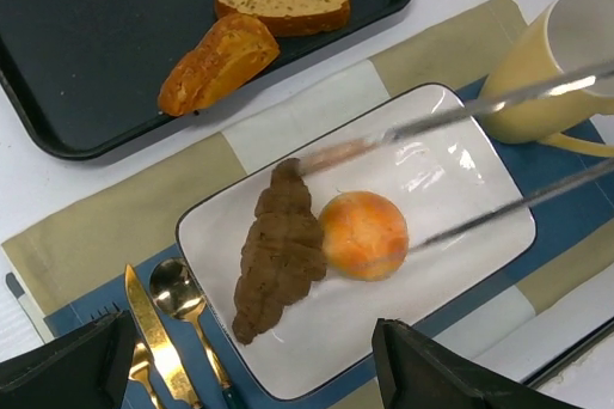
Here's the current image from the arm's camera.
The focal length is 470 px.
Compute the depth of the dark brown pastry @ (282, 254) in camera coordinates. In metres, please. 0.286 m
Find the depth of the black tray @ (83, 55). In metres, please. 0.363 m
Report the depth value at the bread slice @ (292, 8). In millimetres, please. 370 mm
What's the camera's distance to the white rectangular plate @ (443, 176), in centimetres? 37.1 cm
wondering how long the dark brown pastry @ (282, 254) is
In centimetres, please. 10.2 cm
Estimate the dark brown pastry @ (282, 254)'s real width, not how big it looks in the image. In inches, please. 2.2 in
